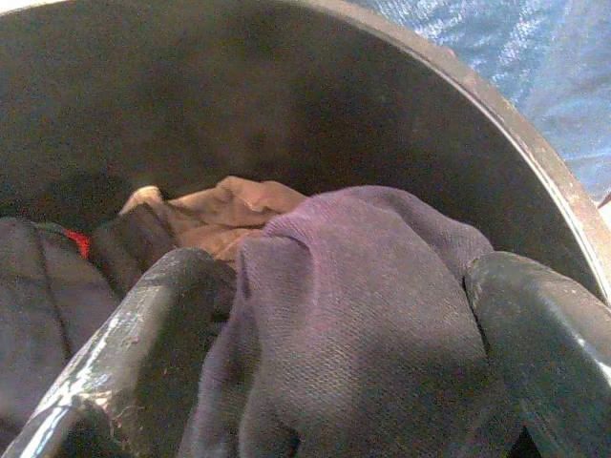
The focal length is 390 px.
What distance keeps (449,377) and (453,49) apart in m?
0.254

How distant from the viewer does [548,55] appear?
27.8 cm

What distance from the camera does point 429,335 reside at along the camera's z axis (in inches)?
3.16

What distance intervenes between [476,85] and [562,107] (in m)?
0.231

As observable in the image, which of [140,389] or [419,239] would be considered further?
[419,239]

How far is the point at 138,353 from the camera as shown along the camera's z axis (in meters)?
0.061

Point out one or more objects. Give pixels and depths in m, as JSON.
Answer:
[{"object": "dark purple garment", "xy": [353, 277], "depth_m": 0.084}, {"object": "tan cloth", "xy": [230, 206], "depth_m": 0.282}]

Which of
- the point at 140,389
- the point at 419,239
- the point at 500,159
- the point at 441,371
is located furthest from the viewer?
the point at 500,159

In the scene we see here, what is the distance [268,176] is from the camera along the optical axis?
270 millimetres

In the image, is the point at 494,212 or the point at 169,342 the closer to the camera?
the point at 169,342

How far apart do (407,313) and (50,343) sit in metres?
0.150

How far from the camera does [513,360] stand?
7.6 cm

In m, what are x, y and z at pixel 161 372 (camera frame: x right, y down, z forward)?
(-0.025, 0.024, 0.065)

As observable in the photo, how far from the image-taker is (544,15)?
0.833 feet

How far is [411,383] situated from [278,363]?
27 millimetres

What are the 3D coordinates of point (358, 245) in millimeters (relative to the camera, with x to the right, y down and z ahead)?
(12, 4, 90)

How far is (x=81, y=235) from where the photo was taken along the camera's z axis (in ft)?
0.812

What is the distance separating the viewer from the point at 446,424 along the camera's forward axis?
0.262ft
